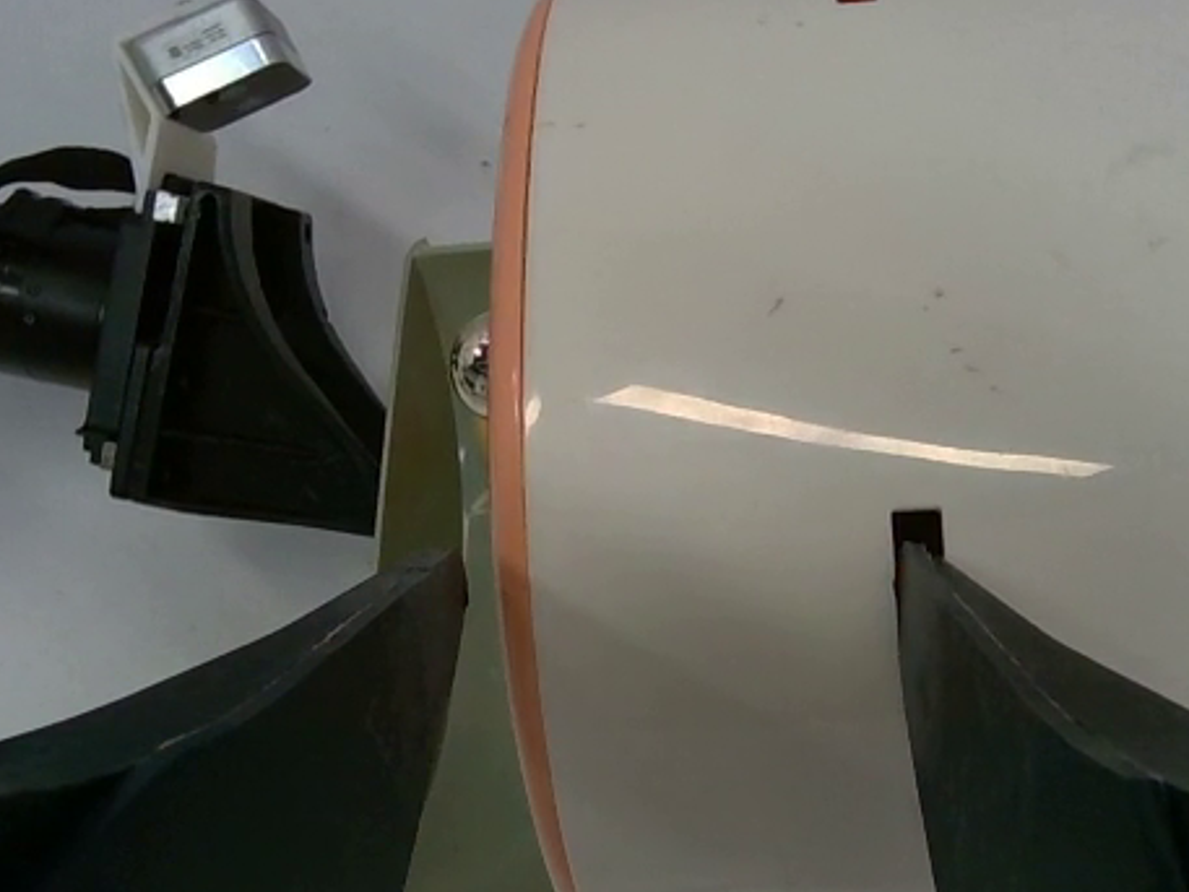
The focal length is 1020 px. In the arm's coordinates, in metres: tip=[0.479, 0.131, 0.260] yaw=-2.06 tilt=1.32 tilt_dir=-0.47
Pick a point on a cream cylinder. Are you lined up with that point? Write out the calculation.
Cream cylinder: pixel (1005, 214)
Spot straight below the gripper: (676, 575)
Gap right in the image ≈ 0.051 m
Gap up in the image ≈ 0.050 m
Image right, in the arm's axes = (cos(yaw), sin(yaw)) = (cos(-2.06), sin(-2.06)) = (-0.470, -0.883)
Image up, in the arm's axes = (-sin(yaw), cos(yaw)) = (0.883, -0.470)
Move = gap right × image right + gap up × image up = 0.051 × (-0.470, -0.883) + 0.050 × (0.883, -0.470) = (0.020, -0.069) m
New position = tip + move = (0.479, 0.131) + (0.020, -0.069) = (0.499, 0.062) m
Distance to move = √(0.020² + (-0.069)²) = 0.072 m
Lined up (within 0.02 m)? 0.072 ≥ 0.02, so no
